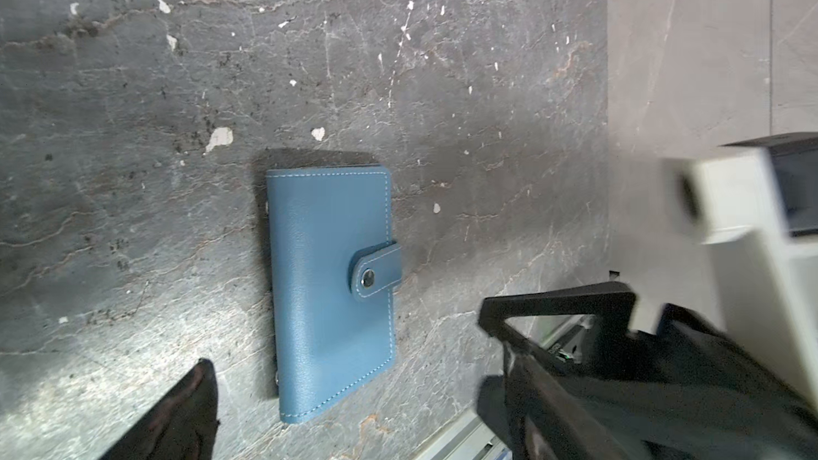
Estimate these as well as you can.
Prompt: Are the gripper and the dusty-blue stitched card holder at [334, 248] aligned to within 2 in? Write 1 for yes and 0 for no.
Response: 1

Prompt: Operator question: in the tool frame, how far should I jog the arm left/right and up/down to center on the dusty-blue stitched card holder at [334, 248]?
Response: left 0.5 in, then down 0.9 in

